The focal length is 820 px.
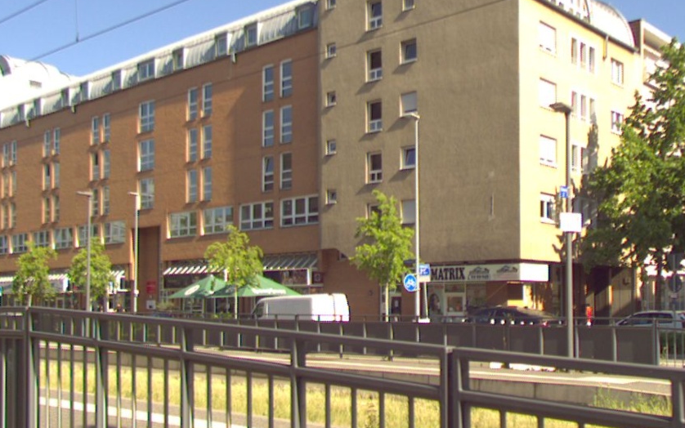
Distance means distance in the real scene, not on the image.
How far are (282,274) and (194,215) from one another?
10577 mm

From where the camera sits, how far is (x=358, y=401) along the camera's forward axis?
41.3 feet

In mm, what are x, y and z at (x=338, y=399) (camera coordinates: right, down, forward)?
(-68, 2928, 13052)

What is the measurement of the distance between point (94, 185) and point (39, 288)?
9374 mm

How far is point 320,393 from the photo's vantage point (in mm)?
13607

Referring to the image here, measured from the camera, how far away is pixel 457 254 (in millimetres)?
39660

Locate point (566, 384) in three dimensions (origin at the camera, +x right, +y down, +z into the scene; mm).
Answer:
(3322, 2454, 11865)

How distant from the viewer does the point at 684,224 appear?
3658 cm

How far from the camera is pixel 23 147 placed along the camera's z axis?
73430 millimetres

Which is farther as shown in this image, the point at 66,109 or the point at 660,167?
the point at 66,109

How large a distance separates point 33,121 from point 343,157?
38055 millimetres

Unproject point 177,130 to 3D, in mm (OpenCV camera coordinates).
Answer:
(-11390, -5599, 57574)

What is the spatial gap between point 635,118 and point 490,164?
8.60 metres

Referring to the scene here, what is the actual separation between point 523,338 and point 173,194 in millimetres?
45288

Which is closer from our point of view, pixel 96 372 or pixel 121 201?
pixel 96 372

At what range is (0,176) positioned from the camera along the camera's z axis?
250ft

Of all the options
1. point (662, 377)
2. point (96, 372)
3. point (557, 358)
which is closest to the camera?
point (662, 377)

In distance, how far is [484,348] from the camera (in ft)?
50.4

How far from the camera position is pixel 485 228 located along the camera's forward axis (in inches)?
1527

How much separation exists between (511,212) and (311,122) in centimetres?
1526

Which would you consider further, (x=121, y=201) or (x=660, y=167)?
(x=121, y=201)

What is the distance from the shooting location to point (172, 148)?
57892mm

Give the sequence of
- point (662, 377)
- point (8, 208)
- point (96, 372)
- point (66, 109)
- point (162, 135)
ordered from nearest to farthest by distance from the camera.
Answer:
point (662, 377), point (96, 372), point (162, 135), point (66, 109), point (8, 208)
